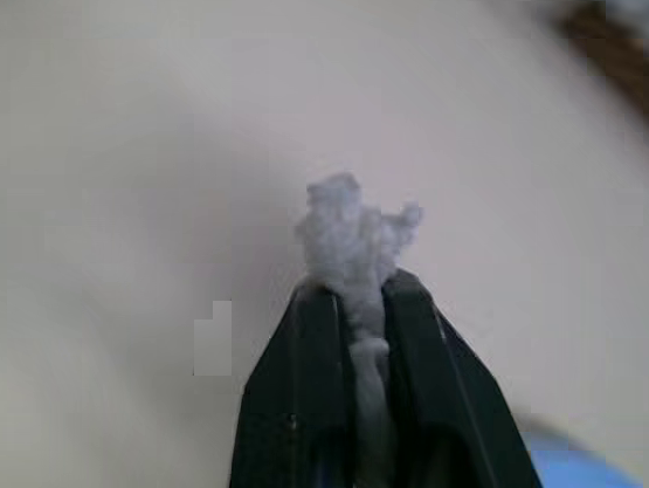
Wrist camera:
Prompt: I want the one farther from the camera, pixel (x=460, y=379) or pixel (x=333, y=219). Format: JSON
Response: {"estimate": "pixel (x=333, y=219)"}

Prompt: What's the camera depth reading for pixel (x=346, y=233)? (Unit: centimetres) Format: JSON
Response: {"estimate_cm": 8.2}

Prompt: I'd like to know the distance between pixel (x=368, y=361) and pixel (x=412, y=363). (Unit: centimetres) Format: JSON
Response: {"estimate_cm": 0.8}

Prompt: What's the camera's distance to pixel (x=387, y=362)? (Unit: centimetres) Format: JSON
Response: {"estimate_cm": 6.8}

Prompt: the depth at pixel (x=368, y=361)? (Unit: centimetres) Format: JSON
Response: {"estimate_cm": 6.8}

